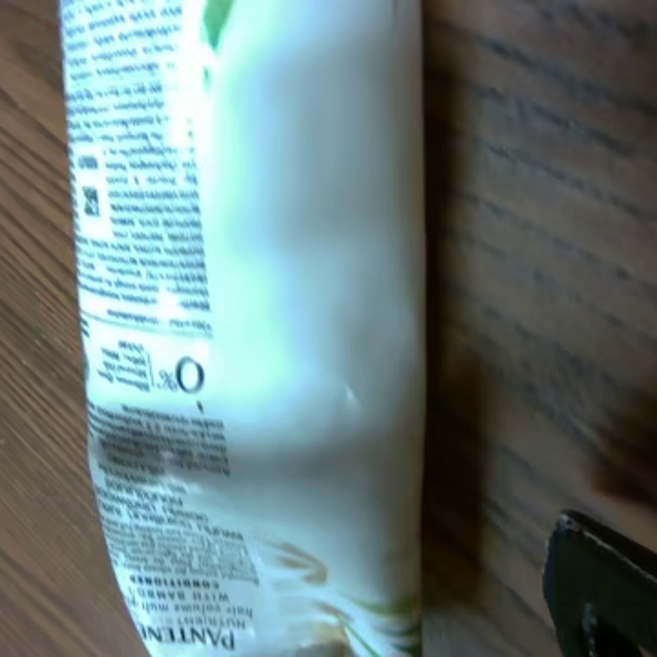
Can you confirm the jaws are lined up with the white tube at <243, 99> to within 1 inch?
No.
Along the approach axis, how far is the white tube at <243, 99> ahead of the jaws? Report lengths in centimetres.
~1.1 centimetres.
